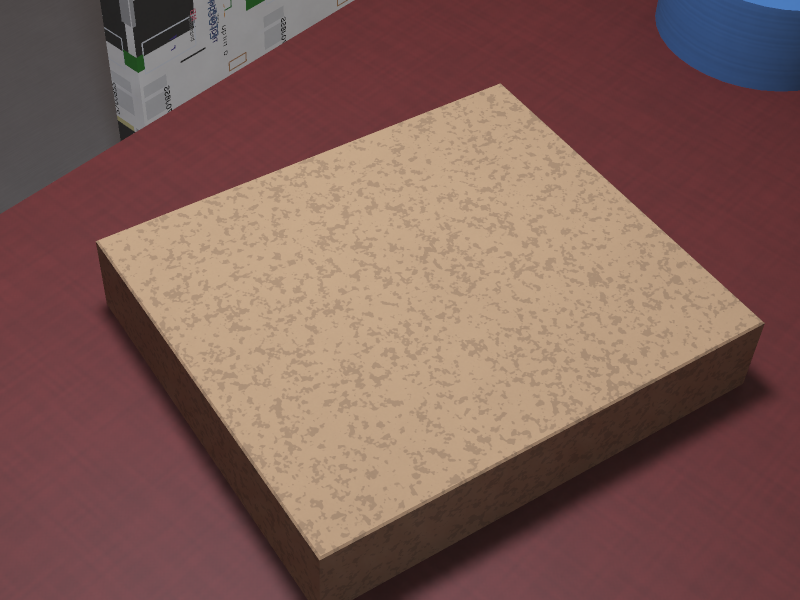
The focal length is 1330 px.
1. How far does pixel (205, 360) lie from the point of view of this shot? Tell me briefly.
About 18.9 inches.
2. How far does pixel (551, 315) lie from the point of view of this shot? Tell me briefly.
About 19.8 inches.
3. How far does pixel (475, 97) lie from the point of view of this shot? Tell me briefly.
About 23.3 inches.
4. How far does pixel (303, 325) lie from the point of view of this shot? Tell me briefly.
About 19.5 inches.
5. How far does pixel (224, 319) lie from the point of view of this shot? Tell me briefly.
About 19.5 inches.
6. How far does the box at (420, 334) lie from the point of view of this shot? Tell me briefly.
About 19.4 inches.
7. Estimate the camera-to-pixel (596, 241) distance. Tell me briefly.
Close to 20.9 inches.
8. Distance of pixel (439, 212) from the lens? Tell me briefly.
Around 21.2 inches.
